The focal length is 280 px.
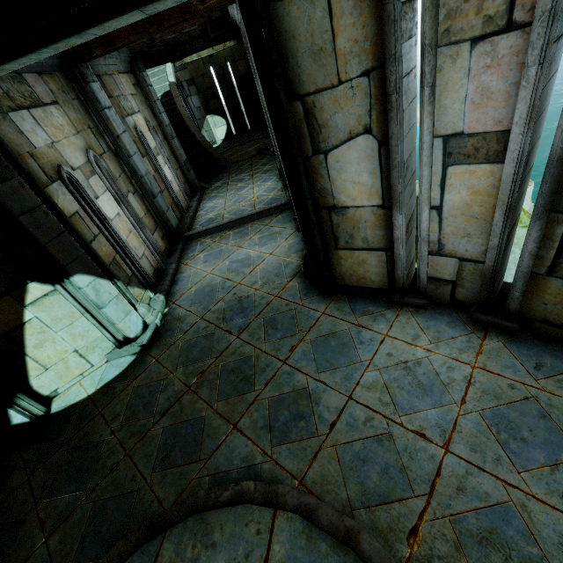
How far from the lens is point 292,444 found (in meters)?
2.85

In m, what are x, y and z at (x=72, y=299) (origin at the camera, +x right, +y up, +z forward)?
(-2.90, -0.25, 3.90)

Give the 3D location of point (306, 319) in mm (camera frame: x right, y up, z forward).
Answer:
(365, -556, 4094)

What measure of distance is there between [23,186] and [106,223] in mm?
1554

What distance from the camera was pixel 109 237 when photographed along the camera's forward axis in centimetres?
471

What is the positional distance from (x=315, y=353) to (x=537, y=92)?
10.1 ft

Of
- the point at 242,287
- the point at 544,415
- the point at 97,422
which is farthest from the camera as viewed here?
the point at 242,287

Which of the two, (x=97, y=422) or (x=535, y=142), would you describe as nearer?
(x=535, y=142)

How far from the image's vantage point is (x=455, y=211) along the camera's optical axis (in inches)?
108

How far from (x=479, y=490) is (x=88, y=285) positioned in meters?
4.85

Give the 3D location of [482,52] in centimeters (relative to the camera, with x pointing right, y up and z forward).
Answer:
(141, 160, 197)

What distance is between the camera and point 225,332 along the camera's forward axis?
438cm

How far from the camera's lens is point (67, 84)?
4.89 m

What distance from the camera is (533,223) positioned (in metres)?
2.40

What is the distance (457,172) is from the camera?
2529mm

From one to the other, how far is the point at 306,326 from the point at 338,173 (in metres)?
2.06

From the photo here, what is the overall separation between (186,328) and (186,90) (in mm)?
16221

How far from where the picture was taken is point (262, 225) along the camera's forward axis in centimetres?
684

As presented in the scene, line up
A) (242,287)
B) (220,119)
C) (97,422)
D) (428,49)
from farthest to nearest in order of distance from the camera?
(220,119) → (242,287) → (97,422) → (428,49)

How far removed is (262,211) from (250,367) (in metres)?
4.51

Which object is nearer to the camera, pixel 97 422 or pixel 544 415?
pixel 544 415

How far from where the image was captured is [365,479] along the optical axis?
246 centimetres

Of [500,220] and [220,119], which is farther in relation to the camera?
[220,119]
